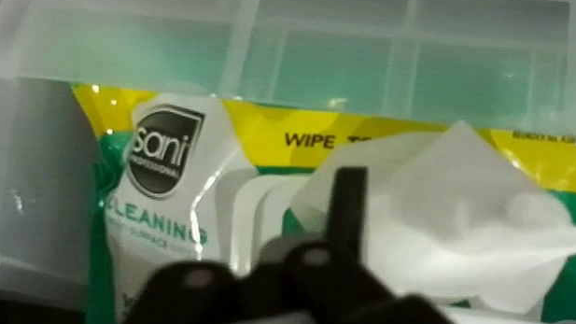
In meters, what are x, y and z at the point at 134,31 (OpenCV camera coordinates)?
(-0.048, -0.042, 0.230)

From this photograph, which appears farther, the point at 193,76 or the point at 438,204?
the point at 193,76

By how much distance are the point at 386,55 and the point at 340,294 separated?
113 millimetres

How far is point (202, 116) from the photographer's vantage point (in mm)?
241

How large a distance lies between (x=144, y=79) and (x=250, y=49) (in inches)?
1.38

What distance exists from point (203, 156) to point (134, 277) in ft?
0.200

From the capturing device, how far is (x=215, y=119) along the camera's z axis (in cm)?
23.7

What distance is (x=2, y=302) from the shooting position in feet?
1.892

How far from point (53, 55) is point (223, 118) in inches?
2.23

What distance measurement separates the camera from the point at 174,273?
114mm

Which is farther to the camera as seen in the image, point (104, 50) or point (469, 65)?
point (104, 50)

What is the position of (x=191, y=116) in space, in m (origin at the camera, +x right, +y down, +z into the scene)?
(-0.032, -0.016, 0.244)

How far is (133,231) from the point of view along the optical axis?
0.266 metres

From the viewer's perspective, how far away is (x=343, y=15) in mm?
212

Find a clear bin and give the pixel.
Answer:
(120, 7)

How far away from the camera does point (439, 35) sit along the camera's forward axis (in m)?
0.203

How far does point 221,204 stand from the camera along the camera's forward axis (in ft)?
0.786

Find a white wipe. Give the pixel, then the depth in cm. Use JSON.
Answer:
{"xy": [456, 212], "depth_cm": 17.2}

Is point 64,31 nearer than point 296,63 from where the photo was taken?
No
